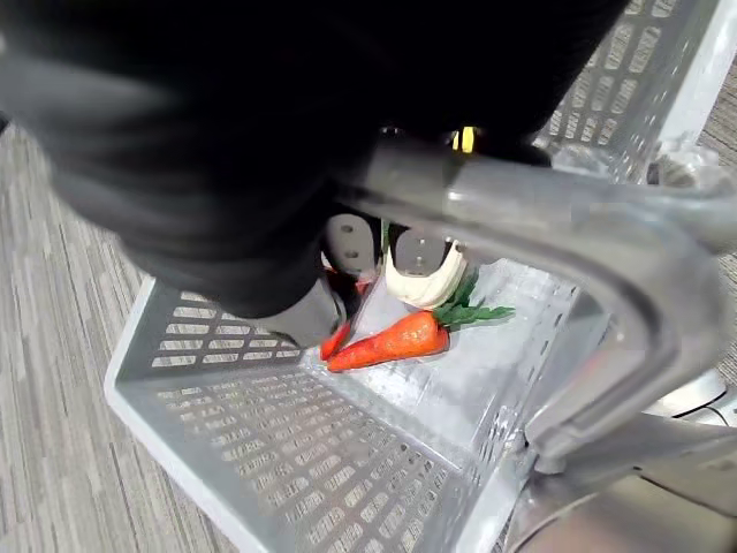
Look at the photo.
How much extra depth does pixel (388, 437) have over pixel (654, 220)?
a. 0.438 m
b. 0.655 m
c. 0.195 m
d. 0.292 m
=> d. 0.292 m
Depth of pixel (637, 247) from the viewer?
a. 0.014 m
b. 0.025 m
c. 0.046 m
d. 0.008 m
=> c. 0.046 m
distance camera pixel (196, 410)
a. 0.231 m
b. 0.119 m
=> a. 0.231 m
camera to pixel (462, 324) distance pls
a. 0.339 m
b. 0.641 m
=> a. 0.339 m
